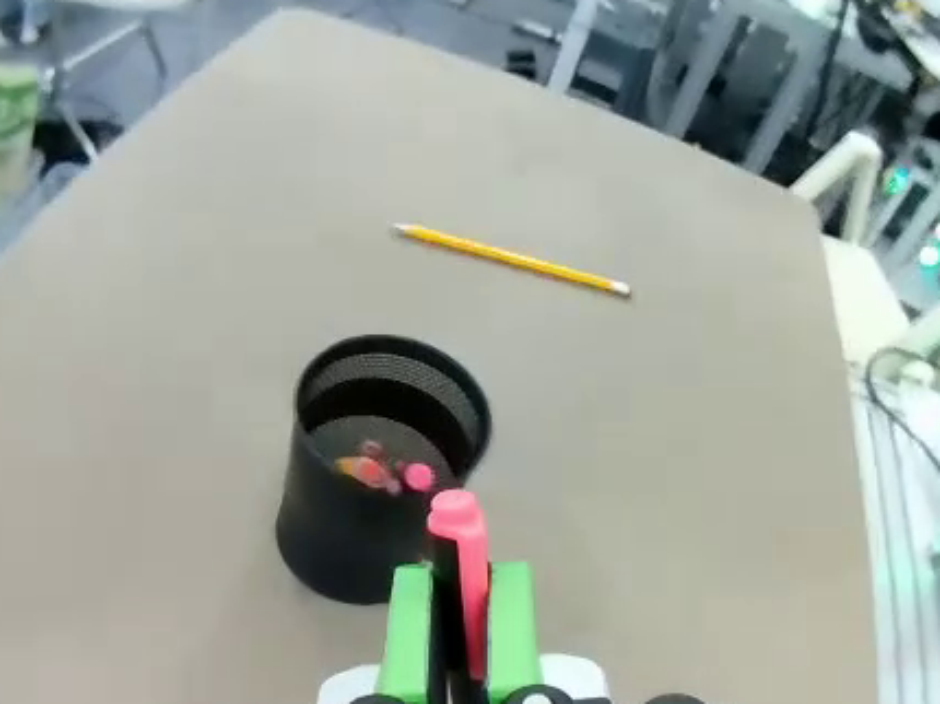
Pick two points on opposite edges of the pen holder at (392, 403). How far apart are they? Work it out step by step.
Physical size ≈ 12.5 cm
Edges: (307, 584), (426, 346)
Apparent size = √((426 - 307)² + (584 - 346)²) = 266 px
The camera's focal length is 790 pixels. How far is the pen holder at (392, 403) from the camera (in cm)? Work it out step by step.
Depth = focal length × physical size / apparent size = 790 × 12.5 / 266 = 37.1 cm
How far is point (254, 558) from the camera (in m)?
0.373
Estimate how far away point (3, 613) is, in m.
0.318
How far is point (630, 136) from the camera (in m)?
0.743
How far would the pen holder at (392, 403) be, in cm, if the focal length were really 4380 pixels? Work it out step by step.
Depth = focal length × physical size / apparent size = 4380 × 12.5 / 266 = 205.8 cm
